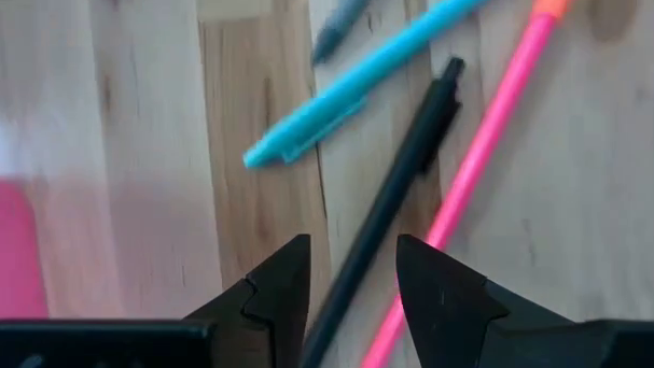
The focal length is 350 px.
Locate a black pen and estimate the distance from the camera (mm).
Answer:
(395, 199), 129 mm

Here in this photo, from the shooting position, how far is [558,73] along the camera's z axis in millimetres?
126

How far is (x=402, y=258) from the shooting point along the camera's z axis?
0.099 meters

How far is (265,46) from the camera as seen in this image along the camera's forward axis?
0.134 meters

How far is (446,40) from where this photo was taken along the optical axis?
0.424ft

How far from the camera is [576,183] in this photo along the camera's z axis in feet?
0.416

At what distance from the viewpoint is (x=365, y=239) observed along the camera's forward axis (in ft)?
0.427

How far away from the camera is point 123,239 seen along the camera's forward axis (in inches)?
5.55

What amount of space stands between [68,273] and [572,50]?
8.48 inches

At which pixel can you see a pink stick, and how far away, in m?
(476, 167), 0.126 m

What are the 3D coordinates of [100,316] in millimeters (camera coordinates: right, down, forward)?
(-94, 55, 142)

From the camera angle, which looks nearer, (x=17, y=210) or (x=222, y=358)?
(x=222, y=358)

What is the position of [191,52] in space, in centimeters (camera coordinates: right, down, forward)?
(-5.3, -5.2, 13.7)

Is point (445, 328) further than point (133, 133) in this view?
No

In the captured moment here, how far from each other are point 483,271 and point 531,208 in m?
0.030

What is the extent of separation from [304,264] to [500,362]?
4.6 cm

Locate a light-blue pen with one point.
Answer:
(358, 81)

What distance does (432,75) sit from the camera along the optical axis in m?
0.130

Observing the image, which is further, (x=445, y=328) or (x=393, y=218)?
(x=393, y=218)
